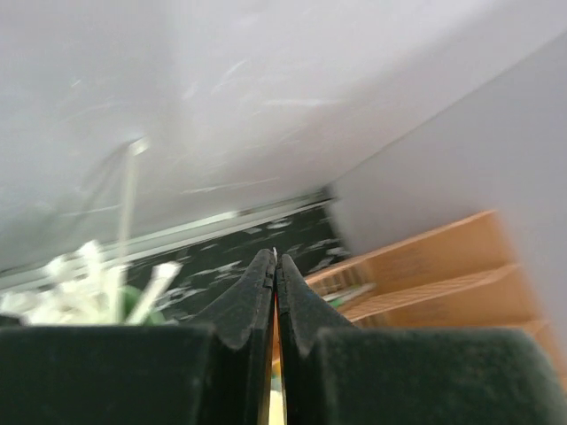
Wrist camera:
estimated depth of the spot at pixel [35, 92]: 192 mm
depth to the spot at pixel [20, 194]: 289 mm
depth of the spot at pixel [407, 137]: 634 mm
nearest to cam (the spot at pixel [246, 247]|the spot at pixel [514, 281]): the spot at pixel [514, 281]
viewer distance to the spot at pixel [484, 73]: 481 mm
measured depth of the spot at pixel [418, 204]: 642 mm
